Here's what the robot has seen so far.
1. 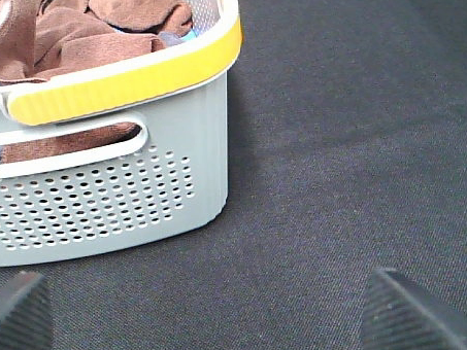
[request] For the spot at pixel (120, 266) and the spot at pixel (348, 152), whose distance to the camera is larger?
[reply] spot at pixel (348, 152)
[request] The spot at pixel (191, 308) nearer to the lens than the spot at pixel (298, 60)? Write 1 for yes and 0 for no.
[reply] 1
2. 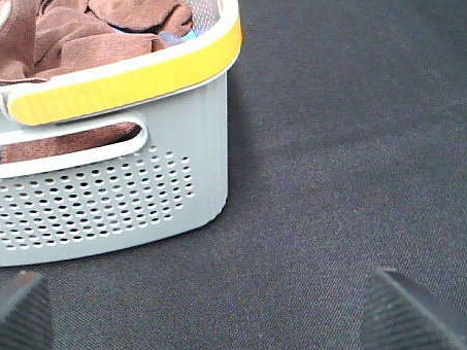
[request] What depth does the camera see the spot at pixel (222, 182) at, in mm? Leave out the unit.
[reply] 413
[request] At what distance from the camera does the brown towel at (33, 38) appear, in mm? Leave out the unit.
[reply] 407
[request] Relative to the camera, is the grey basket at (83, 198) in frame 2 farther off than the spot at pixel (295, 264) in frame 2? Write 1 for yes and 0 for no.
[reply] 0
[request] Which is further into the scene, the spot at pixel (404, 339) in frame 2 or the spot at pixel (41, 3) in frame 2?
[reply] spot at pixel (41, 3) in frame 2
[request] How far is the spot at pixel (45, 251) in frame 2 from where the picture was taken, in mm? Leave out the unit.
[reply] 400
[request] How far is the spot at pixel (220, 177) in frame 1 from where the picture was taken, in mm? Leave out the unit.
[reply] 404
